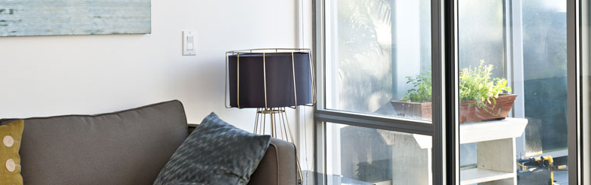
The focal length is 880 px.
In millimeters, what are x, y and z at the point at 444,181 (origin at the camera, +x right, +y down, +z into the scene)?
(639, 381, 3729)

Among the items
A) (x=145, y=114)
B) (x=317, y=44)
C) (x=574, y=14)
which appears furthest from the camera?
(x=317, y=44)

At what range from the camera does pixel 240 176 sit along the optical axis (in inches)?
130

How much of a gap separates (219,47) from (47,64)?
2.60ft

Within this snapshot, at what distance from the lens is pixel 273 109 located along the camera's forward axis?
3.91m

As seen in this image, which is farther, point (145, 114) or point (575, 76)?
point (145, 114)

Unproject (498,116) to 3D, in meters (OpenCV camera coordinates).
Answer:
(0.82, 0.10, 3.50)

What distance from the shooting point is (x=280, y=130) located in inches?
169

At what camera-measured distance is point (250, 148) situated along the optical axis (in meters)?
3.31

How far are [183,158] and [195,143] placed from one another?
8cm

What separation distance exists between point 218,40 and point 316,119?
658 millimetres

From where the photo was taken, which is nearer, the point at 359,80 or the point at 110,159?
the point at 110,159

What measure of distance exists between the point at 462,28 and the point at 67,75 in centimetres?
166

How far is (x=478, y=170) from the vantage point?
3.61m

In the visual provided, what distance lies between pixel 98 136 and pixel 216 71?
80cm

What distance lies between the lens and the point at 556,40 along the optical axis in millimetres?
3246

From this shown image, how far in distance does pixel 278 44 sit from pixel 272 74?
567 mm

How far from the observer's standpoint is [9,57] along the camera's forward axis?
3648 mm

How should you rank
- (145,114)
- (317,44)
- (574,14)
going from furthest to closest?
(317,44), (145,114), (574,14)

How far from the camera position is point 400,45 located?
13.0ft

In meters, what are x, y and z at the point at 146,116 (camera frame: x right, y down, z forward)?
(-0.61, 0.10, 3.72)

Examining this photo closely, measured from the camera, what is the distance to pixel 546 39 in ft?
10.8
